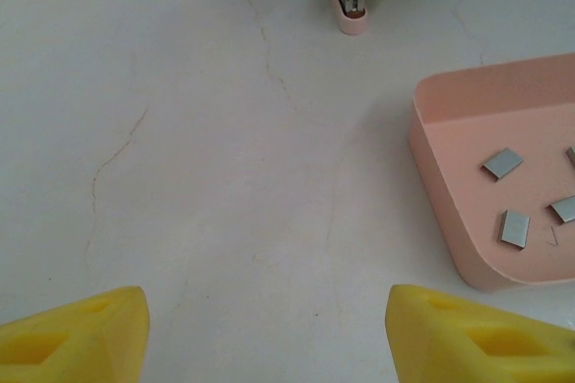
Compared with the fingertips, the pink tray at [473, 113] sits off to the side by 0.142 meters right.
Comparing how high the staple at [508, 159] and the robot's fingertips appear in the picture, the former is higher.
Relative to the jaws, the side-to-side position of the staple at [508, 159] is 0.152 meters right.
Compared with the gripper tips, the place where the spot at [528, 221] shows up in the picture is higher.
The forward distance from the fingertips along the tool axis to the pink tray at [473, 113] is 0.182 meters.
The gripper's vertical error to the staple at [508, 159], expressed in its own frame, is 0.031 meters down.
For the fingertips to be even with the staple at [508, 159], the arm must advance 0.148 meters.
